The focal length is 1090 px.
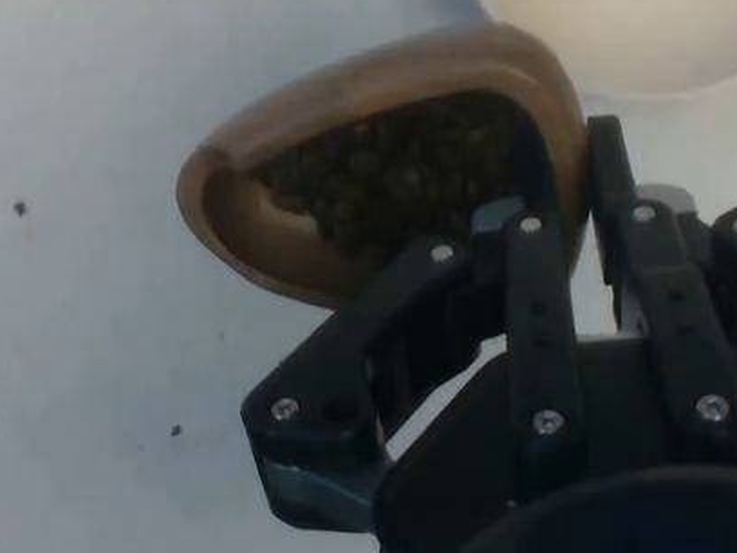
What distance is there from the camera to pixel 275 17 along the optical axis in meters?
0.38

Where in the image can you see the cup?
(374, 163)

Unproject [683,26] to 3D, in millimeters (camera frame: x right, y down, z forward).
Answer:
(97, -77, 339)

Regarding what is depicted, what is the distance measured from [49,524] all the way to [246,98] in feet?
0.81

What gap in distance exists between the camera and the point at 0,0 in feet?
1.26

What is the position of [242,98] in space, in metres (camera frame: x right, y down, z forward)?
(-0.044, -0.063, 0.396)

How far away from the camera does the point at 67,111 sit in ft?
1.33

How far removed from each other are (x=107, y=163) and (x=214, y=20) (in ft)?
0.23

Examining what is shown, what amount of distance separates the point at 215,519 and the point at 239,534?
0.01 meters

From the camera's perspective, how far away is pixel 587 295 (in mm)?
429

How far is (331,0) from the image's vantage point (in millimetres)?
374

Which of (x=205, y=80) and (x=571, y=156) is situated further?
(x=205, y=80)

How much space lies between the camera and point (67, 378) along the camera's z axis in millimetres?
474

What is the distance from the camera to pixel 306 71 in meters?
0.39

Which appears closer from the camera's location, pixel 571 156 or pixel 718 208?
pixel 571 156

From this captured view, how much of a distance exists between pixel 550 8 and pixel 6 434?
304mm

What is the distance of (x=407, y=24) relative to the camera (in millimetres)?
376

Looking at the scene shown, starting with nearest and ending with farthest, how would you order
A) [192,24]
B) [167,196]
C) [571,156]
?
[571,156], [192,24], [167,196]
